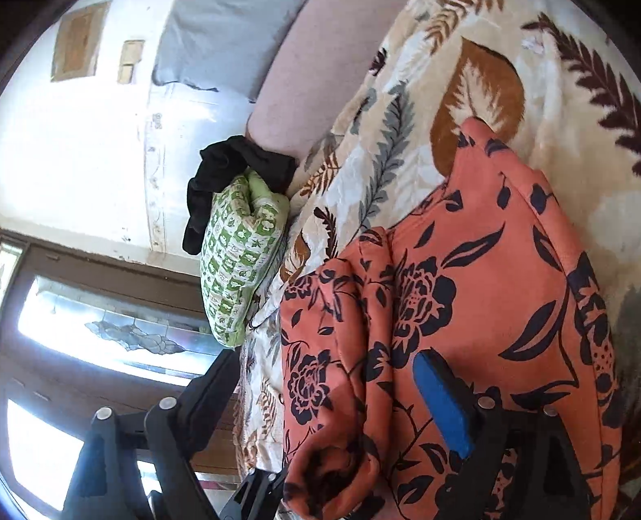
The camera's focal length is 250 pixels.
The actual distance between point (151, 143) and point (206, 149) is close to 395 mm.
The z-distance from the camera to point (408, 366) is 132 mm.
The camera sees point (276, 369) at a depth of 447 mm.
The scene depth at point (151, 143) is 707 mm.
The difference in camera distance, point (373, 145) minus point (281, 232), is -235 mm.
